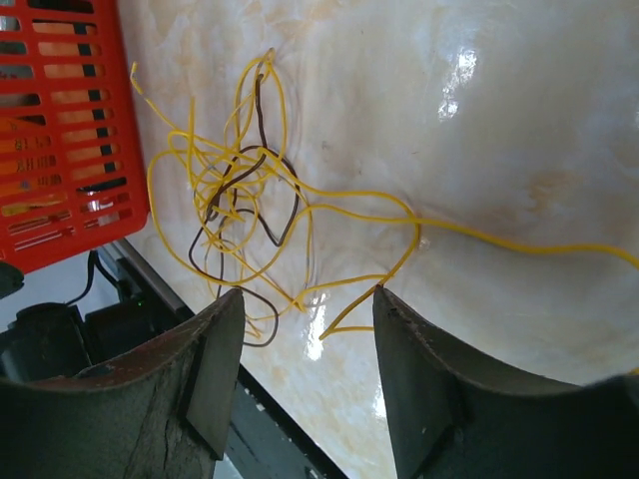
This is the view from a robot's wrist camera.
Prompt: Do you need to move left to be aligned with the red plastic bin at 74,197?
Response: Yep

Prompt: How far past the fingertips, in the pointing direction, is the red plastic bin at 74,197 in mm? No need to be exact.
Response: 148

